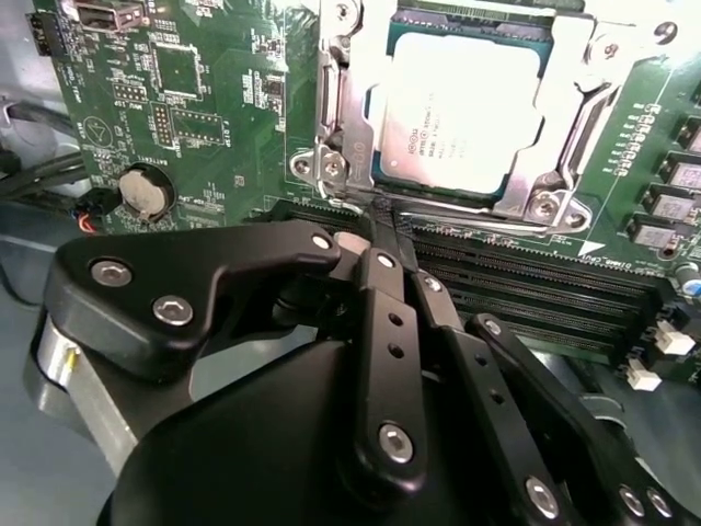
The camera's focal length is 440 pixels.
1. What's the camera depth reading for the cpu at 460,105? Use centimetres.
12.2 cm
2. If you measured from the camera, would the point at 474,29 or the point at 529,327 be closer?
The point at 474,29
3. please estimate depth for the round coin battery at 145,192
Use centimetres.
17.3 cm
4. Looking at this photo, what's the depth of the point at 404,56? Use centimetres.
11.9 cm
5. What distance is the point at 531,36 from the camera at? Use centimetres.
11.1 cm
